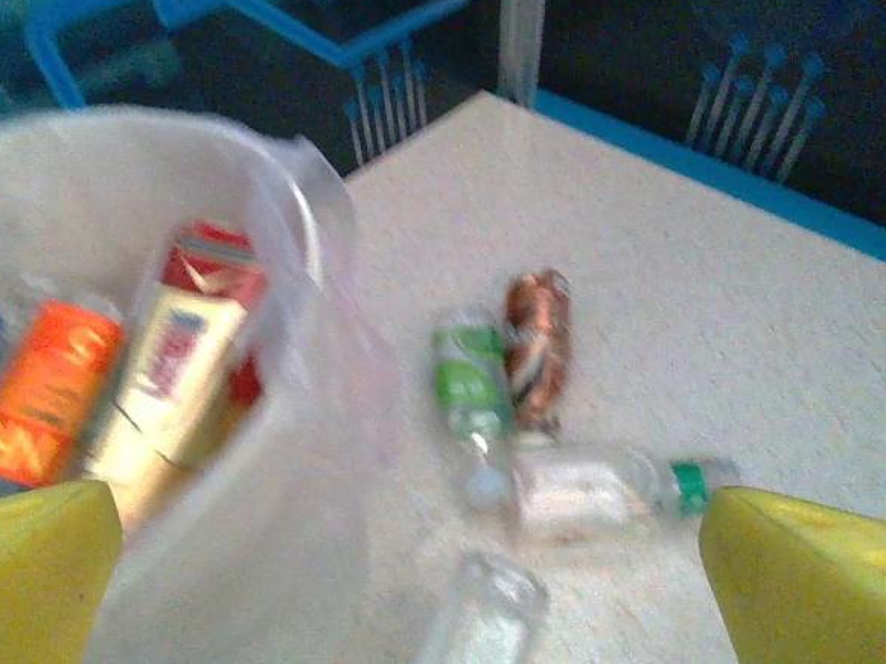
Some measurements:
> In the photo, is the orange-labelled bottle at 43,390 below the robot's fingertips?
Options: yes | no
no
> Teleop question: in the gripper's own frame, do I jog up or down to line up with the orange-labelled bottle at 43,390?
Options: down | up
down
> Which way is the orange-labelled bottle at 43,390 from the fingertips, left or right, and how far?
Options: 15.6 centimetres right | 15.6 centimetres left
15.6 centimetres left
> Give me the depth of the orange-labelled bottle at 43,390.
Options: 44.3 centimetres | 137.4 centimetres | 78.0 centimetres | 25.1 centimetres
25.1 centimetres
